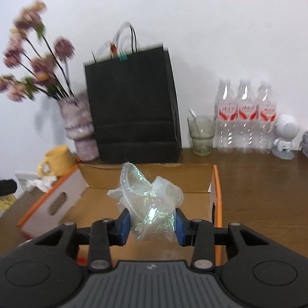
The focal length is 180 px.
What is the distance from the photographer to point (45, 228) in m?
0.28

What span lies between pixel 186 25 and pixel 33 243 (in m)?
0.59

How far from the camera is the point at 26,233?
222 mm

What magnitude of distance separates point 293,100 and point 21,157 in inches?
56.40

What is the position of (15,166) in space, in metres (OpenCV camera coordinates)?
(-1.019, 0.066, 1.002)

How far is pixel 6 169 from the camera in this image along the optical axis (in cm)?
107.8

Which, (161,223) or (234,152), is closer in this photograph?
(161,223)

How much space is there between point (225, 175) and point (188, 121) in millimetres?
211

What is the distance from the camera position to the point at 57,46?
370 millimetres

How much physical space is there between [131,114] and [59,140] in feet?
1.56

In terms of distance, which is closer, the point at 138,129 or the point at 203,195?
the point at 203,195

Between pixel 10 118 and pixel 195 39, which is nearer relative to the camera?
pixel 195 39

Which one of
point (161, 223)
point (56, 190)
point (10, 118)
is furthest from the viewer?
point (10, 118)

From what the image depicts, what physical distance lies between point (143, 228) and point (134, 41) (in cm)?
56.5

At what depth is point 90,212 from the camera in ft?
1.16

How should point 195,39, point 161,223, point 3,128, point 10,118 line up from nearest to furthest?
point 161,223 < point 195,39 < point 10,118 < point 3,128

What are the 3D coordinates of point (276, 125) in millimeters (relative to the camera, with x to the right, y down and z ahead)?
(370, -97, 438)

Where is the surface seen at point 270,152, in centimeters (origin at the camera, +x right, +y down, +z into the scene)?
(37.9, -1.4, 48.6)

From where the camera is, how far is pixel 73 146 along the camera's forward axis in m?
0.74

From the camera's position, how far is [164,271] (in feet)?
0.16

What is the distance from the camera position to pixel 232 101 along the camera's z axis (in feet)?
1.50

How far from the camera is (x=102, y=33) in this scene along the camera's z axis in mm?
493

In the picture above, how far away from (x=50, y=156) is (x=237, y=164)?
61.4 centimetres
